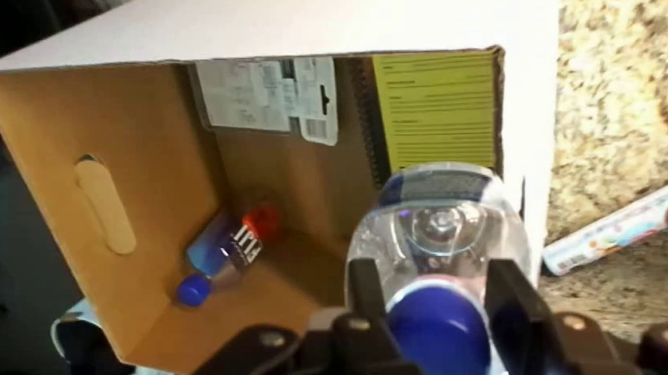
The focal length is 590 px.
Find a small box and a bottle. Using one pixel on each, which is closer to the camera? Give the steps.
Small box: at (130, 171), depth ≈ 59.5 cm
Bottle: at (226, 246), depth ≈ 65.9 cm
Comparison: 59.5 < 65.9
Closer: small box
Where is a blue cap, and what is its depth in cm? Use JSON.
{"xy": [435, 321], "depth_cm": 15.2}
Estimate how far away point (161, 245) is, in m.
0.650
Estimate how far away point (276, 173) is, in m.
0.717
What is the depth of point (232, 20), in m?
0.432
